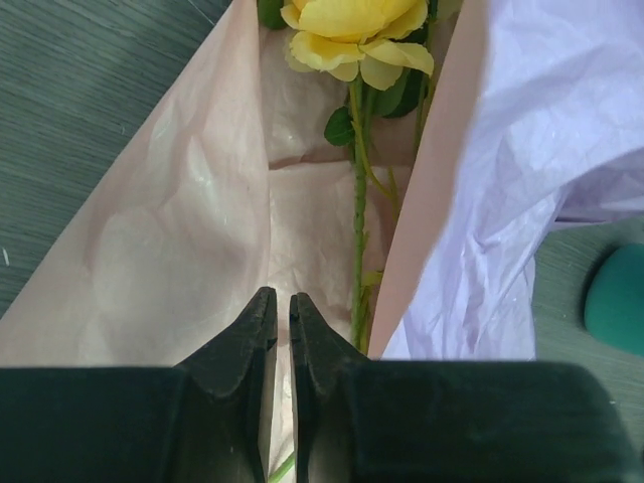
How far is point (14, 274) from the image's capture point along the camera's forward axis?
0.165m

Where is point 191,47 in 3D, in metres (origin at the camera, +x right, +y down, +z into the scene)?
(-0.055, -0.082, 0.179)

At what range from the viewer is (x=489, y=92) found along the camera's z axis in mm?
152

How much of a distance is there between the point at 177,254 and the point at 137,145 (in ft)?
0.156

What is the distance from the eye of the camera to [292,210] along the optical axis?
0.701 ft

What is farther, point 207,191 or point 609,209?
point 609,209

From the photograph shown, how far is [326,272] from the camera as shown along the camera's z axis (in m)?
0.229

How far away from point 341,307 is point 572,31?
0.156 m

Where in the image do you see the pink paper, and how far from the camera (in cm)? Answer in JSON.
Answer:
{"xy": [163, 231], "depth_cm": 17.7}

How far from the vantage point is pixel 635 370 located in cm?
52.5

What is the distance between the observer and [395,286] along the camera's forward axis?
166mm

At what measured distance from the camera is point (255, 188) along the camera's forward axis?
0.604 feet

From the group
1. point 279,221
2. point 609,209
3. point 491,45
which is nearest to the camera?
point 491,45

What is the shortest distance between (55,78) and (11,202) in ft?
0.166

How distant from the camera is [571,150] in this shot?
0.601 feet

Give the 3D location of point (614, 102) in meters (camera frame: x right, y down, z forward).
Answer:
(0.116, -0.056, 0.182)

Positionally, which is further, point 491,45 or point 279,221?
point 279,221

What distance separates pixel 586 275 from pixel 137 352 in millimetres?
386
